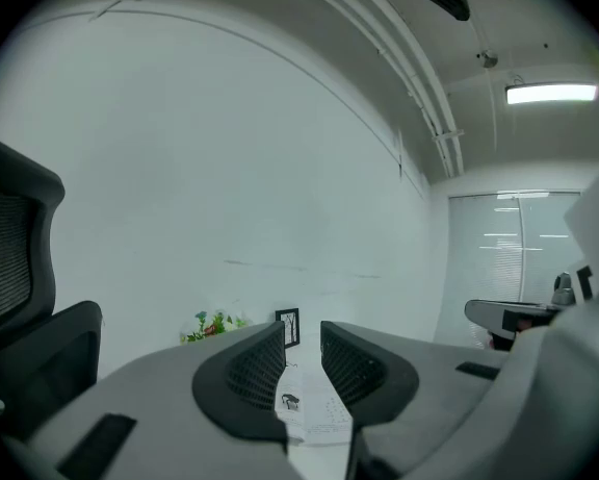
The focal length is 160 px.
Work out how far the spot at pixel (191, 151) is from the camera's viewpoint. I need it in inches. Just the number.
16.5
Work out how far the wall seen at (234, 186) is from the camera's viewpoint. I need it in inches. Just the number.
19.9
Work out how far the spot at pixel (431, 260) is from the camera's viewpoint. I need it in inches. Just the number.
76.3
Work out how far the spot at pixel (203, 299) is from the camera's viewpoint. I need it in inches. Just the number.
17.3
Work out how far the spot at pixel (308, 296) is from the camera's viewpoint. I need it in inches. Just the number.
26.6
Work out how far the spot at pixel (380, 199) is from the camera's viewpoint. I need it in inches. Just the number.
41.2
